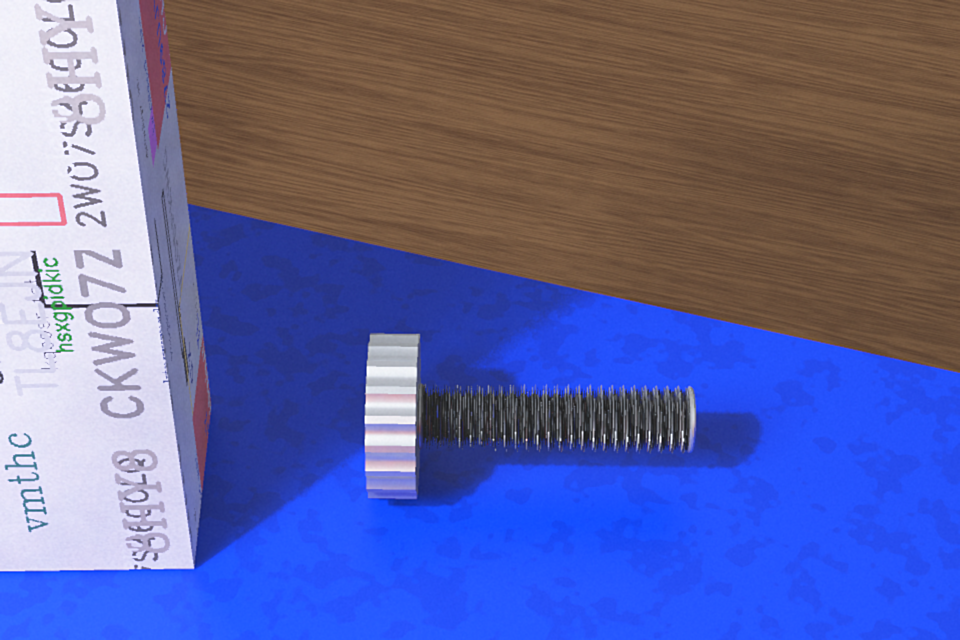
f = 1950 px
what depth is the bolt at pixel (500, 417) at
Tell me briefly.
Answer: Approximately 17.7 in.
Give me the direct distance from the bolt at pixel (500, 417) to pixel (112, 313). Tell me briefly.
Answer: Close to 4.0 in.
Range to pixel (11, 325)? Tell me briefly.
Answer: The camera is 15.4 in from pixel (11, 325).
